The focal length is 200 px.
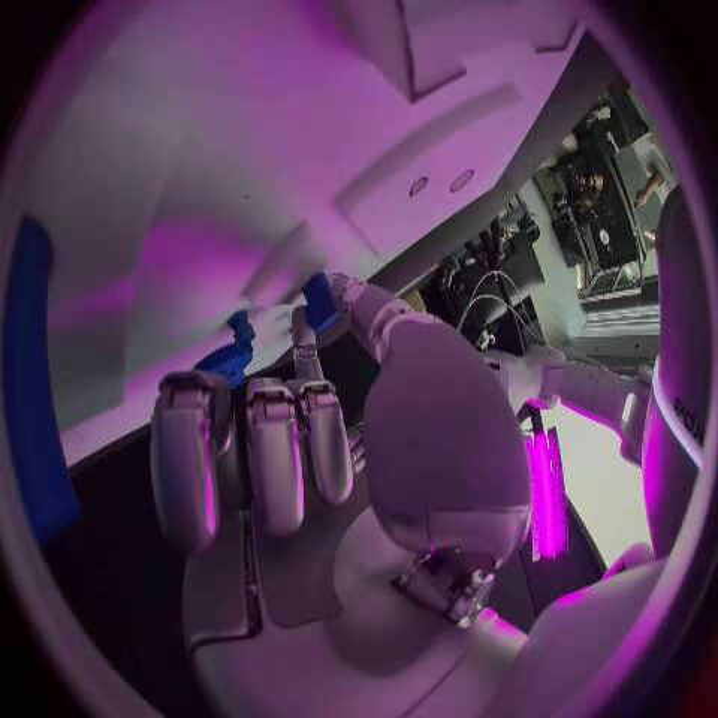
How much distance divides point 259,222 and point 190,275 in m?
0.033

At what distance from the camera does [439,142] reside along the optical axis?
7.0cm

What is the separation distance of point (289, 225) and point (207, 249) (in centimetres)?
3.7

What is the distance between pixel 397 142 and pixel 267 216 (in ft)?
0.204

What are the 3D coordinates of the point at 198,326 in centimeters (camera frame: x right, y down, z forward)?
(-9.0, -1.5, 9.5)

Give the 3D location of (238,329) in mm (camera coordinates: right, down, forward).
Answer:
(-75, -15, 118)

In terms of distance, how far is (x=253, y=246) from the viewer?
0.078m

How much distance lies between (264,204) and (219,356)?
0.114m

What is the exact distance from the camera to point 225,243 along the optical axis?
0.064 meters

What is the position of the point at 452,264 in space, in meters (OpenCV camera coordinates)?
(0.604, -0.468, 1.101)

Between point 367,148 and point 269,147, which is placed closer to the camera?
point 269,147

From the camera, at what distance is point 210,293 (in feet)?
0.267

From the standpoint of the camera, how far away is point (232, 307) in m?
0.108

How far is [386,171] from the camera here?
7.8 cm

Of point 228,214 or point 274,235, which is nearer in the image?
point 228,214

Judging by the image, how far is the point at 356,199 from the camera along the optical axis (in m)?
0.085

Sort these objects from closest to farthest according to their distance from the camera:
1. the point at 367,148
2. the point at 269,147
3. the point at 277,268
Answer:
the point at 269,147, the point at 367,148, the point at 277,268

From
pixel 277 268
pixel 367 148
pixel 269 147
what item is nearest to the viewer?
pixel 269 147

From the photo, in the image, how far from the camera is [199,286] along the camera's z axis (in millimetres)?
72

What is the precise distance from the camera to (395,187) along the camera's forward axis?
8.8 cm

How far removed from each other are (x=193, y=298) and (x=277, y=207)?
0.051 m

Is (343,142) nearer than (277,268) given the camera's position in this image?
Yes

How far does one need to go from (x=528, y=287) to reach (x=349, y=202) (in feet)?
5.220
